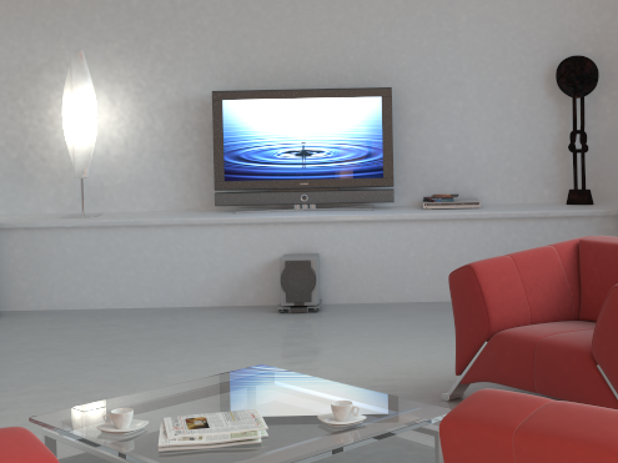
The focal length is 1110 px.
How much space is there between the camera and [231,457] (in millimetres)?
3694

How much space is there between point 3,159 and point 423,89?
331 centimetres

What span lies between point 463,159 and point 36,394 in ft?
13.0

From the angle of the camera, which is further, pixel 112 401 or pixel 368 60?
pixel 368 60

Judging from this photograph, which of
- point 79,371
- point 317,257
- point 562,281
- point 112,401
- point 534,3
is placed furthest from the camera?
point 534,3

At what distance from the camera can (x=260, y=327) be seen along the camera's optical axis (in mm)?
7338

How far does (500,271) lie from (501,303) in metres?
0.16

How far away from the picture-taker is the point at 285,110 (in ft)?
27.4

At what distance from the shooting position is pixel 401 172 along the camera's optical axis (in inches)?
337

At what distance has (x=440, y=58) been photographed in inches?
332

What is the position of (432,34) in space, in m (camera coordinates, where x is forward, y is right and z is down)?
(8.43, 0.95, -1.52)

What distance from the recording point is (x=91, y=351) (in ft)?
22.3

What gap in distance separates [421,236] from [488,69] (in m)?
1.47

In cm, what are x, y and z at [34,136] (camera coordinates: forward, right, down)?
(876, -212, -74)

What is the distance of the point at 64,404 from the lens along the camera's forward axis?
220 inches

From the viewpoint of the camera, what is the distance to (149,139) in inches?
342

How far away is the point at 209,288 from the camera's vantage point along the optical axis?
26.8 ft

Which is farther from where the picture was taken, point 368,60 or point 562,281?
point 368,60

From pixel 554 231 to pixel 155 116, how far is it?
319 cm

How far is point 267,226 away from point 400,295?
1.08 m

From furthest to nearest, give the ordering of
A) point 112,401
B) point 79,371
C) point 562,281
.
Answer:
point 79,371 → point 562,281 → point 112,401

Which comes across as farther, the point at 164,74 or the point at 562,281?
the point at 164,74

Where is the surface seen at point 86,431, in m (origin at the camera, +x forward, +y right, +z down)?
(4.07, -0.78, 0.70)
